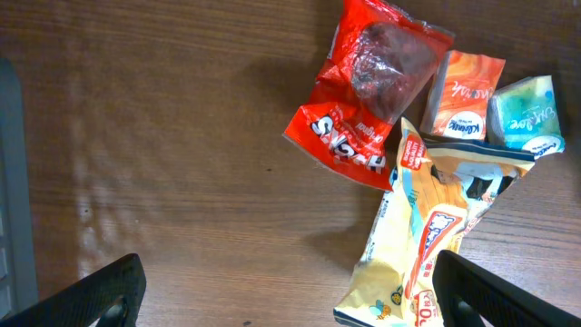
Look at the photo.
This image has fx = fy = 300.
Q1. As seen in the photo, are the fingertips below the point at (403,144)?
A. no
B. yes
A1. B.

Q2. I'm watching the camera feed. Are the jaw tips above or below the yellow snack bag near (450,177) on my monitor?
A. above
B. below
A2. B.

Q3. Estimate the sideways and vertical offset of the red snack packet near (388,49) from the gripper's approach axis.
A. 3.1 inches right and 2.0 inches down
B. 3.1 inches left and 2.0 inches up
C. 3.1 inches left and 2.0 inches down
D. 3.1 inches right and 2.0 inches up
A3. D.

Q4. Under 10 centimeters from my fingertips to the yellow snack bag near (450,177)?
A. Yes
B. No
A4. B.

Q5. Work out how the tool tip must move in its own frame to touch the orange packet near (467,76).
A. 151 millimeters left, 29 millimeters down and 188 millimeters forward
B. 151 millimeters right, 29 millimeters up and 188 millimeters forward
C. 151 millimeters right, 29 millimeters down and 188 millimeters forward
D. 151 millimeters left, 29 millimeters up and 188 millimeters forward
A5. B.

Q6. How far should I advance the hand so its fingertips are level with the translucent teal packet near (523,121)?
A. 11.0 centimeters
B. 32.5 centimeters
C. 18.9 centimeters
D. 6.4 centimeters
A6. C.

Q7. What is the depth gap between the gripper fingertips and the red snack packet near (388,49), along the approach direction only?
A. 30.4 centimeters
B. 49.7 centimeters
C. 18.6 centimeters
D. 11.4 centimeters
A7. C.

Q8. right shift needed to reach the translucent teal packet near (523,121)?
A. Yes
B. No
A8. A.

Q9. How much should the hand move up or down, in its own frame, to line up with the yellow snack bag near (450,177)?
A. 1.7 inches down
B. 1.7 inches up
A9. A.

